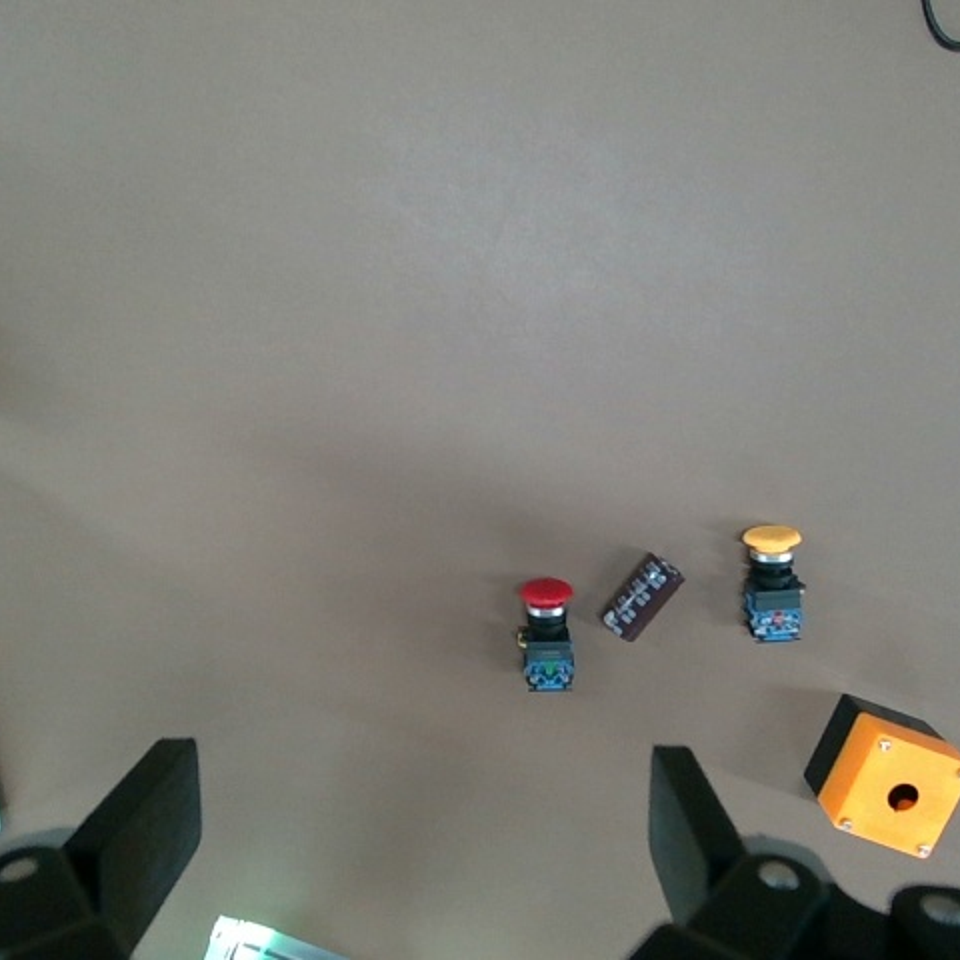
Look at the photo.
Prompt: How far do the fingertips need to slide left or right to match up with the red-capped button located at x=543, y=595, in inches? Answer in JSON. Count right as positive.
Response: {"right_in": 2.2}

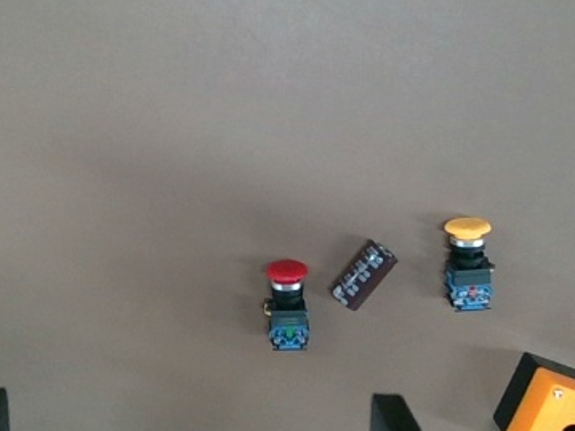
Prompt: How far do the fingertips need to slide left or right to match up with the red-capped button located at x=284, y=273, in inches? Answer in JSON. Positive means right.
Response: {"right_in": 2.2}

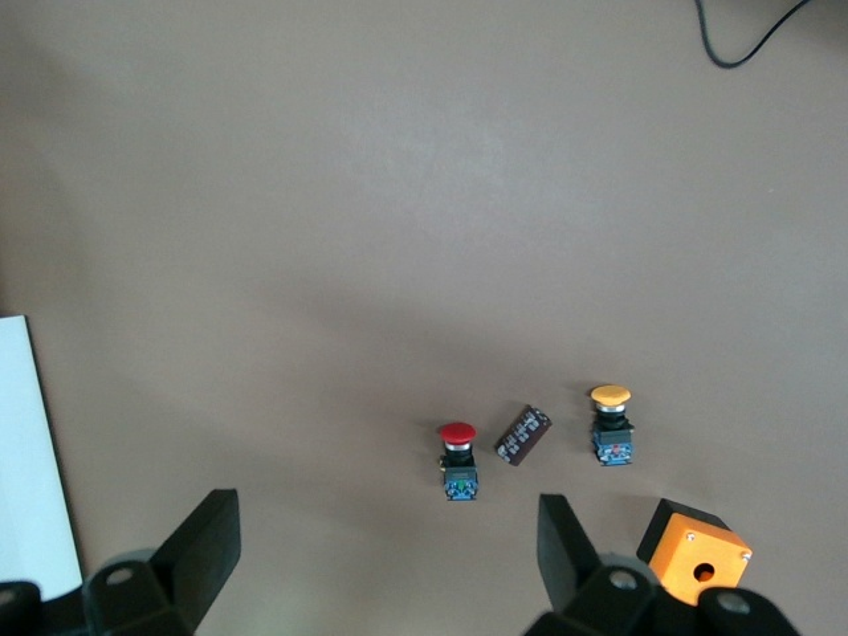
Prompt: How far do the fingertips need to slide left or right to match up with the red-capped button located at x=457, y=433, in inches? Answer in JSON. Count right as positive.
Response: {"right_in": 1.8}

